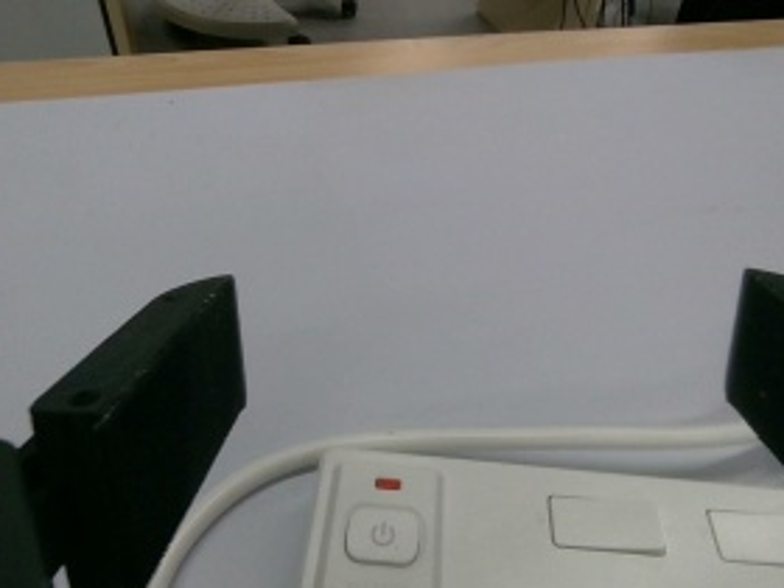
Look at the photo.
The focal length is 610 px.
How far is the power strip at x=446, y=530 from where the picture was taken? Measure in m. 0.154m
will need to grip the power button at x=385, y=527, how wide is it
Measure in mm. 18mm
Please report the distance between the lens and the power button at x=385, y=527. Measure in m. 0.150m
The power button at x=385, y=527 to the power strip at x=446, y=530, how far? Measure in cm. 1.6cm
